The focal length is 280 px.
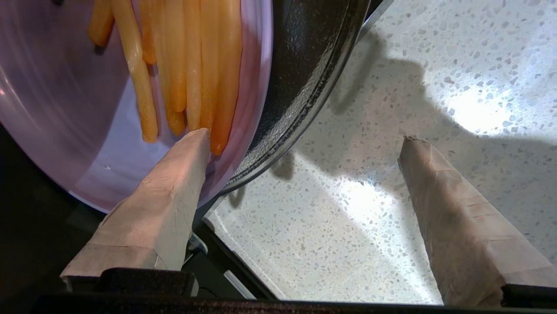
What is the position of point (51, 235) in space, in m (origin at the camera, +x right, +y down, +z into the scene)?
(-0.160, 0.054, 0.195)

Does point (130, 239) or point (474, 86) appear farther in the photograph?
point (474, 86)

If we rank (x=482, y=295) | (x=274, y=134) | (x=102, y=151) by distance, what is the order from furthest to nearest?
(x=102, y=151) > (x=274, y=134) > (x=482, y=295)

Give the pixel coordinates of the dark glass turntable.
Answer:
[304, 82]

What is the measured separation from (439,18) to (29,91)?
0.243 metres

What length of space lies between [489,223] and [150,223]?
97 mm

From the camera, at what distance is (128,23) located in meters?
0.140

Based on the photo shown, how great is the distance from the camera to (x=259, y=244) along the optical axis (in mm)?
253

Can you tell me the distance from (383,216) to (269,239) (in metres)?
0.099

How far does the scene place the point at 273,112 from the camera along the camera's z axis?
0.138 m

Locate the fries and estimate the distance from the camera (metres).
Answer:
(191,65), 0.135 metres

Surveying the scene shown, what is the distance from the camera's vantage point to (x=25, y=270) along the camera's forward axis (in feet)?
0.595

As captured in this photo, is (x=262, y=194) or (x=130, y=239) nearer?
(x=130, y=239)

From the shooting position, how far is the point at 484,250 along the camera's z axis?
74mm

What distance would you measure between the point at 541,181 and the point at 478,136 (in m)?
0.044

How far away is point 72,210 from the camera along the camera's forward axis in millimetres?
207

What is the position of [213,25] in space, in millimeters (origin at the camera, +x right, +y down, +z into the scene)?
(-30, -60, 127)

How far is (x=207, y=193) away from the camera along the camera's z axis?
0.132m

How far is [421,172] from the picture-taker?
10.7 centimetres
